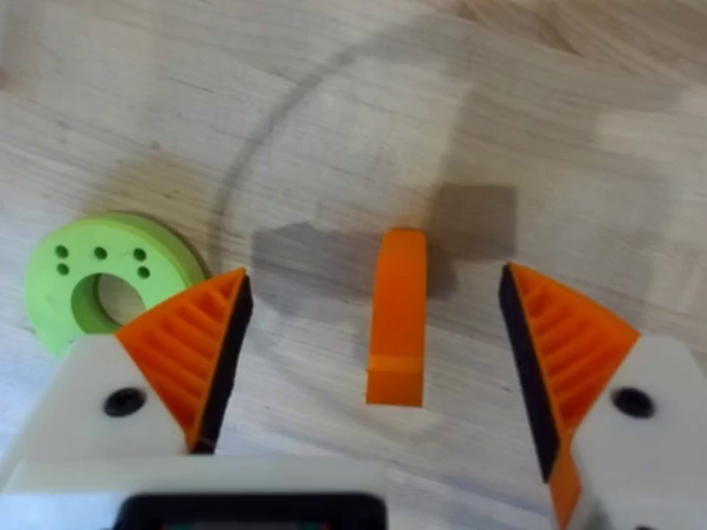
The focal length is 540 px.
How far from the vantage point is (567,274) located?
252mm

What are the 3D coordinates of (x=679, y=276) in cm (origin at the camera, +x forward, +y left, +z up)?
(24.7, -15.2, -0.5)

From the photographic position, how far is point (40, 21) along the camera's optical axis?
24.3cm

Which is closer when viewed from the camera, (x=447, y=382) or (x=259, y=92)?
(x=259, y=92)

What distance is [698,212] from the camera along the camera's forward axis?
0.778 feet

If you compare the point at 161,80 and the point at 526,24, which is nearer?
the point at 526,24

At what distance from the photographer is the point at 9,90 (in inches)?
10.02

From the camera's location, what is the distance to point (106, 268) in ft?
0.84

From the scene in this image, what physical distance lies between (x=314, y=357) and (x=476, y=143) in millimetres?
134

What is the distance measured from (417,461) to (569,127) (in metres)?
0.19

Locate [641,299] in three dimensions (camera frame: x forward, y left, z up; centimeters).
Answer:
(25.2, -13.6, -1.6)

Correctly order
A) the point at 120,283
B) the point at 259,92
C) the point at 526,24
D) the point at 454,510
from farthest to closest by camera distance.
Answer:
the point at 454,510 → the point at 120,283 → the point at 259,92 → the point at 526,24

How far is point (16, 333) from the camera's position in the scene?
0.971ft

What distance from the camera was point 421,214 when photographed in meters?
0.25

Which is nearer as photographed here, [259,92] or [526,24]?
[526,24]

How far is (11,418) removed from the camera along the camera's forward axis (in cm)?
31.6

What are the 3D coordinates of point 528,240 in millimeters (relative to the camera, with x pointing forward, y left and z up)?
(250, -81, 11)

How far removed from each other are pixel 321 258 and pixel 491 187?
0.09 m

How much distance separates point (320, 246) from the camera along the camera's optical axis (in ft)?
0.86

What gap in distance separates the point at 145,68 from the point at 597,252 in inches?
8.80

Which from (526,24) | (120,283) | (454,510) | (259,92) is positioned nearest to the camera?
(526,24)

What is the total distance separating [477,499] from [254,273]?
0.575 feet

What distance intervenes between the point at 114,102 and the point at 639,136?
23.7cm
